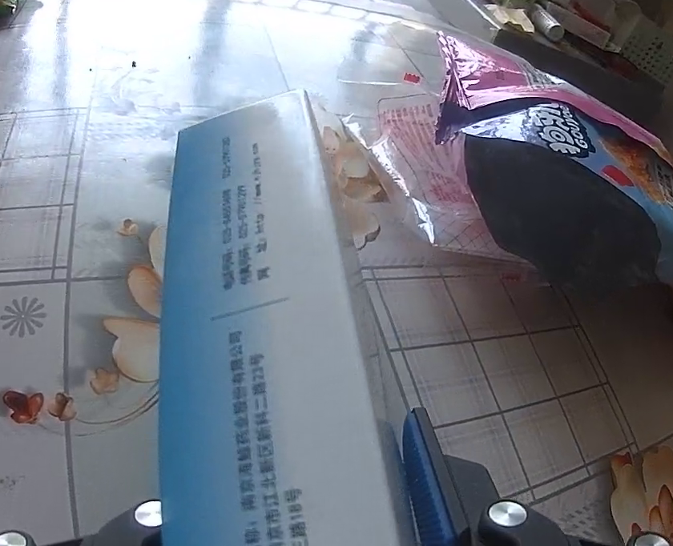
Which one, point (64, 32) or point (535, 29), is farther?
point (535, 29)

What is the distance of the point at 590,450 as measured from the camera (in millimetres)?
158

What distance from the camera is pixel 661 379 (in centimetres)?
19.5

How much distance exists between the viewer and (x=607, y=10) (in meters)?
0.899

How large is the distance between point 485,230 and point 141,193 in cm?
12.9

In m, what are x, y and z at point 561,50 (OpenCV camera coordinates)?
(0.414, -0.419, 0.780)

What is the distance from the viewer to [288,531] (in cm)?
6.6

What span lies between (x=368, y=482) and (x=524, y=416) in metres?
0.109

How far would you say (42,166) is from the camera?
0.164 metres

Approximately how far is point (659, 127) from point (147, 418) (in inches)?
53.78

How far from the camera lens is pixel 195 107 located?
0.696 feet

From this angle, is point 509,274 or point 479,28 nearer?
point 509,274

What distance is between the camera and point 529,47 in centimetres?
75.1

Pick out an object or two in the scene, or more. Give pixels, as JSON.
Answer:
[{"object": "box", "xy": [267, 403]}]

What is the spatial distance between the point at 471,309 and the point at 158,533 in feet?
0.464

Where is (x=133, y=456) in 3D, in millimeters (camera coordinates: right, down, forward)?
(-53, 47, 113)

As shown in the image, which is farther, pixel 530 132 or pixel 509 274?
pixel 509 274

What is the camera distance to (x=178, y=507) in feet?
0.238
